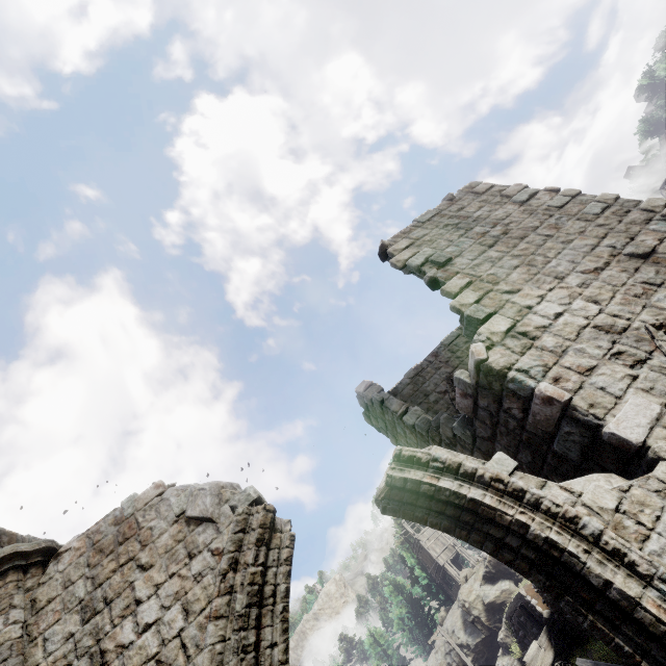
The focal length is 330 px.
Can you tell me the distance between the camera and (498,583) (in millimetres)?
27672

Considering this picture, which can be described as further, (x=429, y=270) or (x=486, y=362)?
(x=429, y=270)

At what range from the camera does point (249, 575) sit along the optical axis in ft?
12.2

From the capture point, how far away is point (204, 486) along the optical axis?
15.6ft

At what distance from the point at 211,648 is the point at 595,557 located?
3817 millimetres

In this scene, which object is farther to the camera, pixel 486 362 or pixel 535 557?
pixel 486 362

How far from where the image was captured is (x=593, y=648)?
1503cm

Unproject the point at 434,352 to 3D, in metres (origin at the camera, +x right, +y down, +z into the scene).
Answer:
(3.92, 0.74, 12.85)

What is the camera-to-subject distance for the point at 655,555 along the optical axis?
3.18 m

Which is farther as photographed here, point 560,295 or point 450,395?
point 450,395

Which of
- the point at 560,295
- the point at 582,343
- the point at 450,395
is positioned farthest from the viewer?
the point at 450,395

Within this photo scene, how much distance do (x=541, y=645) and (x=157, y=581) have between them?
21924mm

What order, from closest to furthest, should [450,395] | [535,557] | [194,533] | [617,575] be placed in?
[617,575] < [535,557] < [194,533] < [450,395]

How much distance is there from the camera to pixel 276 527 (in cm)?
434

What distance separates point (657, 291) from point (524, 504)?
441 centimetres

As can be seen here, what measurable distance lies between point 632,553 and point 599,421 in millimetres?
1576

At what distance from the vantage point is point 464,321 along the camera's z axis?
6.05 meters

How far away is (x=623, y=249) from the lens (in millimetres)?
6305

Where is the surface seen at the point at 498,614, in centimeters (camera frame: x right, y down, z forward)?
(1343, 2277, 2694)

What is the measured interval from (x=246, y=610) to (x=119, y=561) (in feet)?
6.76

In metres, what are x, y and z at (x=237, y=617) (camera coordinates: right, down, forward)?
(-1.00, 2.99, 3.49)

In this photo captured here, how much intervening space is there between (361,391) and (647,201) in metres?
8.16

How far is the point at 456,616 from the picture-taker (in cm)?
3142
